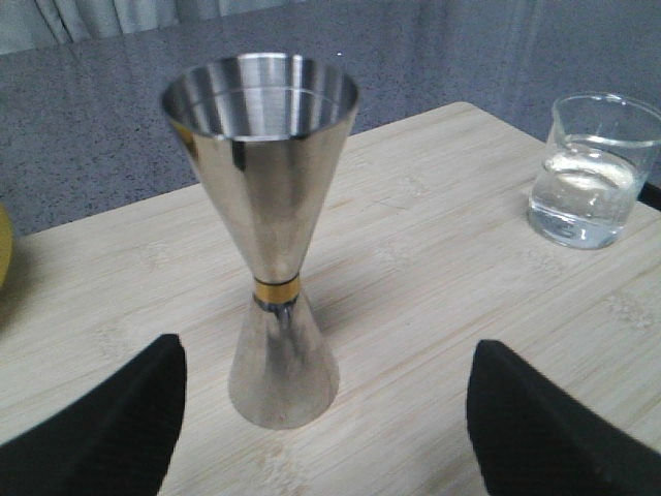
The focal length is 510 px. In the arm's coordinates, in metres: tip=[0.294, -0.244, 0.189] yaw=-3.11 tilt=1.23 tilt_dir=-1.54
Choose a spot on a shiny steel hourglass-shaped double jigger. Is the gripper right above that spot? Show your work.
Shiny steel hourglass-shaped double jigger: at (262, 121)
Where the gripper would land: (319, 495)
Offset right in the image: about -0.020 m
Offset up in the image: about 0.056 m
Image right, in the arm's axes = (cos(yaw), sin(yaw)) = (cos(-3.11), sin(-3.11)) = (-1.000, -0.032)
Image up, in the arm's axes = (-sin(yaw), cos(yaw)) = (0.032, -1.000)
Move = offset right * image right + offset up * image up = -0.020 * (-1.000, -0.032) + 0.056 * (0.032, -1.000) = (0.022, -0.055) m
New position = tip + move = (0.294, -0.244) + (0.022, -0.055) = (0.316, -0.299) m
Length of the move = sqrt(0.022^2 + (-0.055)^2) = 0.059 m
Lined up (within 0.02 m)? 0.059 >= 0.02, so no
